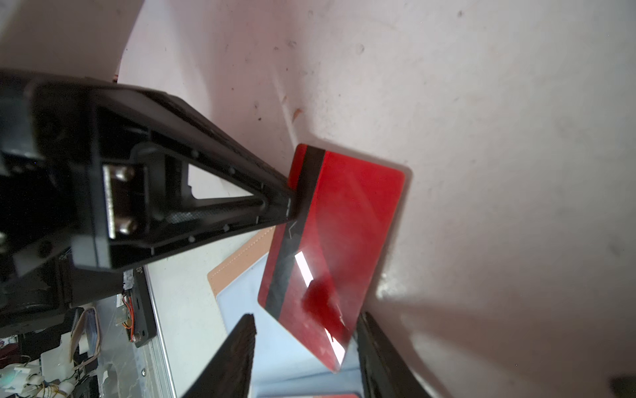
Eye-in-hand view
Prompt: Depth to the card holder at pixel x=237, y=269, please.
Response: Its depth is about 157 mm.

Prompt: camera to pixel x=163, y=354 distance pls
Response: The camera is 266 mm from pixel x=163, y=354.

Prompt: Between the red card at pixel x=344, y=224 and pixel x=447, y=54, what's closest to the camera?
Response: Pretty sure it's pixel x=447, y=54.

